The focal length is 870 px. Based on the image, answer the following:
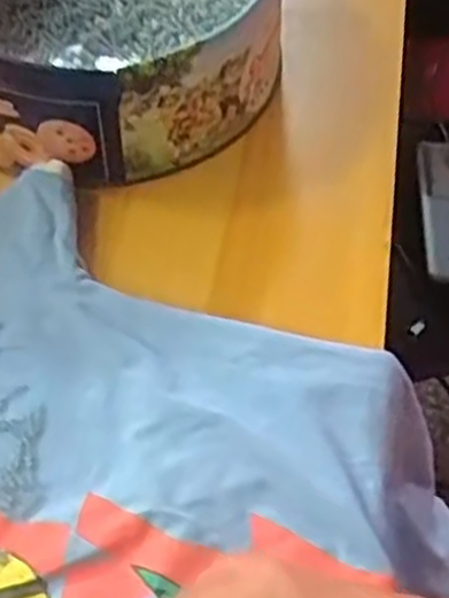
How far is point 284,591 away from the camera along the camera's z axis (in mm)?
187

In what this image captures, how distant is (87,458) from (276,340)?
89 mm

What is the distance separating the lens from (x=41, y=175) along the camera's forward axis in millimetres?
391

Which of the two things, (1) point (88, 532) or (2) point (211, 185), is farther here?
(2) point (211, 185)

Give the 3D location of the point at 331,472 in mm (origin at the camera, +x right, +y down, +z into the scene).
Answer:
(39, 63, 324)

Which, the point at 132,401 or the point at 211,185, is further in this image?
the point at 211,185

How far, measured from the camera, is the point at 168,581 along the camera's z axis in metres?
0.302

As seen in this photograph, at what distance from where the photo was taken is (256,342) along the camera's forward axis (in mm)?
354

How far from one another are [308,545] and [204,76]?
20.0 cm

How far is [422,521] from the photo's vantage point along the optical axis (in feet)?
1.281

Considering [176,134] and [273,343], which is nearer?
[273,343]

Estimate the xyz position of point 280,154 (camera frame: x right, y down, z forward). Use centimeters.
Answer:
(2.8, -7.2, 43.9)

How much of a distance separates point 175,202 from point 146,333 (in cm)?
7.8

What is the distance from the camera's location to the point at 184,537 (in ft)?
1.022

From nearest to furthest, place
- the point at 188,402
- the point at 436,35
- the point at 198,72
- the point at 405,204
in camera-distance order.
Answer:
the point at 188,402 → the point at 198,72 → the point at 405,204 → the point at 436,35

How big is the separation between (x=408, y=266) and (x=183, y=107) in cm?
25.3

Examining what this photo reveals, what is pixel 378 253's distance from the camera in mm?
396

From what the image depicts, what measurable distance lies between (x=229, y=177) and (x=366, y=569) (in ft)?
0.642

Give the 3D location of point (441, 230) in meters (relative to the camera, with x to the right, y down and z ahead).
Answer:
(0.148, -0.047, 0.610)

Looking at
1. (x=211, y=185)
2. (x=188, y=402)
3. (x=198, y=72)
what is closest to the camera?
(x=188, y=402)

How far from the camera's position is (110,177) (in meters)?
0.405

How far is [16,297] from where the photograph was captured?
1.208ft

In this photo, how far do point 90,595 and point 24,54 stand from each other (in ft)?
0.966
